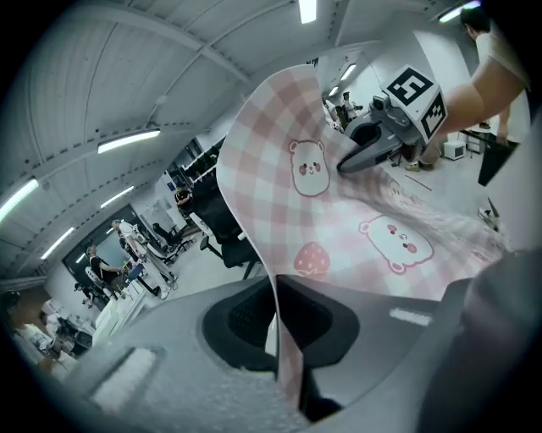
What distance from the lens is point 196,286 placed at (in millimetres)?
1697

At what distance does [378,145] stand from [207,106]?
3.915 metres

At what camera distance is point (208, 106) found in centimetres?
249.2

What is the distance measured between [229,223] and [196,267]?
1.589m

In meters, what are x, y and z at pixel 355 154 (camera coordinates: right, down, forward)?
(0.125, -0.089, 0.162)

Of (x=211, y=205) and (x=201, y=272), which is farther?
(x=201, y=272)

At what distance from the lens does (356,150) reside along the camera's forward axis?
16.1cm

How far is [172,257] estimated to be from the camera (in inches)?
130.59

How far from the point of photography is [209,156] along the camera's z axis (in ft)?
9.037

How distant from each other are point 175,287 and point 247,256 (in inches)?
82.91

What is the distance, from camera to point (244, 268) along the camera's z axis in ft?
5.253

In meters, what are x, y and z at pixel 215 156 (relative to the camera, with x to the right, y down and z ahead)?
(-1.356, -1.349, 2.759)

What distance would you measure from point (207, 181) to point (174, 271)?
8.743 ft

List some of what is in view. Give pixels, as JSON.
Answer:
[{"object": "tablecloth", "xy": [373, 227]}]

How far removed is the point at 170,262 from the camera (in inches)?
121.55

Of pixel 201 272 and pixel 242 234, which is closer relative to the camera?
pixel 242 234

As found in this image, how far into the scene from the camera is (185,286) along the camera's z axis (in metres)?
1.817

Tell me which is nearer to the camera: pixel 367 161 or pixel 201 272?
pixel 367 161
